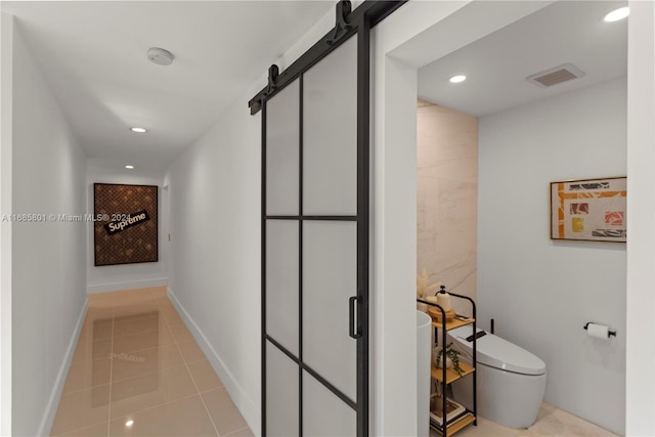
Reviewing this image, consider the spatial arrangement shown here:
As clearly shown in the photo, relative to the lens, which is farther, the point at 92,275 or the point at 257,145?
the point at 92,275

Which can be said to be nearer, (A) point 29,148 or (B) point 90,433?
(A) point 29,148

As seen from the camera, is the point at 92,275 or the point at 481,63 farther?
the point at 92,275

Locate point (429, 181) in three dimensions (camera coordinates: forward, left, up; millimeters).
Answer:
(2535, -822, 297)

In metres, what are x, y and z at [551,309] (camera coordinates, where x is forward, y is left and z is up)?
(2.50, -1.78, -0.72)

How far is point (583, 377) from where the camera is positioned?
2305 millimetres

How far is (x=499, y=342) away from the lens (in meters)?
2.47

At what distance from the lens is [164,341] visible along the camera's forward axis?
3717 millimetres

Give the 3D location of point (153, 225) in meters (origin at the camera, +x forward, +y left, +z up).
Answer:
(6.56, 3.64, -0.15)

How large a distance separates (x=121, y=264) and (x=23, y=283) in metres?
5.24

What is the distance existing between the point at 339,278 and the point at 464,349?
5.29 feet

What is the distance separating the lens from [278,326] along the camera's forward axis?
1.82 metres

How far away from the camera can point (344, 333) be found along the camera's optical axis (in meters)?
1.32

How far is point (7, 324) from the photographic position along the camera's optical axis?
1.42 m

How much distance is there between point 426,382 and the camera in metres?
1.76

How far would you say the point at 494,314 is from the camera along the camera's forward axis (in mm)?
2852

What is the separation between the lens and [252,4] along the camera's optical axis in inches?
54.3

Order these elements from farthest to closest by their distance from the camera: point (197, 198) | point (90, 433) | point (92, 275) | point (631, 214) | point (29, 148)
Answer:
point (92, 275) > point (197, 198) > point (90, 433) > point (29, 148) > point (631, 214)

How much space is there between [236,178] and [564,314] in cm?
276

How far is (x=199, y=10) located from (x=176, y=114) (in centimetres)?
165

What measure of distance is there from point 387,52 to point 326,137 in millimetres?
420

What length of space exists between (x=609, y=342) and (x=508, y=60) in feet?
6.64

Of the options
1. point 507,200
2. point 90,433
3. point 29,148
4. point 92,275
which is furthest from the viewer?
point 92,275
